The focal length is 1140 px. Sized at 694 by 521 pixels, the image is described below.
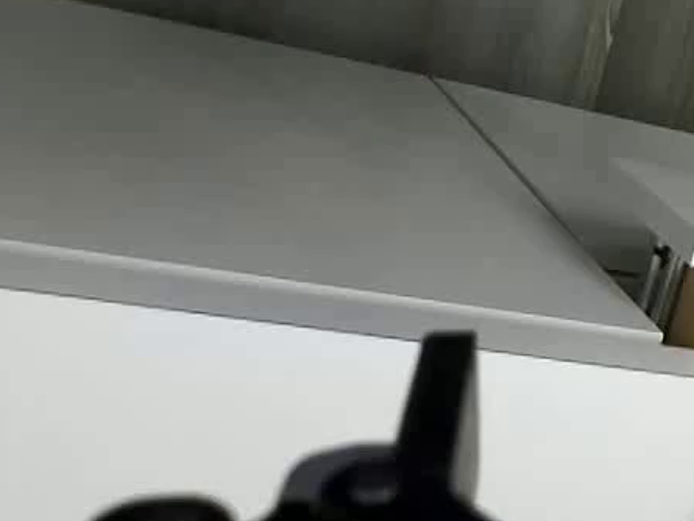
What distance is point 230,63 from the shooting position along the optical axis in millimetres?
1091

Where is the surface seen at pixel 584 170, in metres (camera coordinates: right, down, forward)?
(0.202, -0.077, 0.960)

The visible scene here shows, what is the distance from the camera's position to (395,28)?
1.327 metres

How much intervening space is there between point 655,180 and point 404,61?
69.7cm

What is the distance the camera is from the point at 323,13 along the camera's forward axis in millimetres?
1314

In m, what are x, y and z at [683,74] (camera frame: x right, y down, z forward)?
(0.419, -0.234, 1.382)

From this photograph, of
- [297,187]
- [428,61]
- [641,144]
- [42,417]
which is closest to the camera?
[42,417]

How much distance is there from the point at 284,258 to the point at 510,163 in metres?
0.387

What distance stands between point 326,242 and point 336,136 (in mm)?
280

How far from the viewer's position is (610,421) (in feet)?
1.791

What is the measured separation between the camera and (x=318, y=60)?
1.234 metres

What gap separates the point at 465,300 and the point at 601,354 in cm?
7.5

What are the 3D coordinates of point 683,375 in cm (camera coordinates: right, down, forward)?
(16.5, 5.7, 54.5)

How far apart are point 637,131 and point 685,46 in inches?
6.64

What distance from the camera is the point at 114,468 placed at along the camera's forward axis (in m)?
0.524

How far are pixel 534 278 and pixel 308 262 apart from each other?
0.437ft

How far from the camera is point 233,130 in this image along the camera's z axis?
0.827 m

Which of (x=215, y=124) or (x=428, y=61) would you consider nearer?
(x=215, y=124)

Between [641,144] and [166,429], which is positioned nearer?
[166,429]

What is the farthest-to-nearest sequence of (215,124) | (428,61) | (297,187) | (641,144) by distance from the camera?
(428,61) > (641,144) > (215,124) > (297,187)

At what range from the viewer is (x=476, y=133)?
104.1cm

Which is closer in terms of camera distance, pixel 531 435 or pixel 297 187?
pixel 531 435

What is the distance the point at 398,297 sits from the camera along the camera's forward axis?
56.6 centimetres
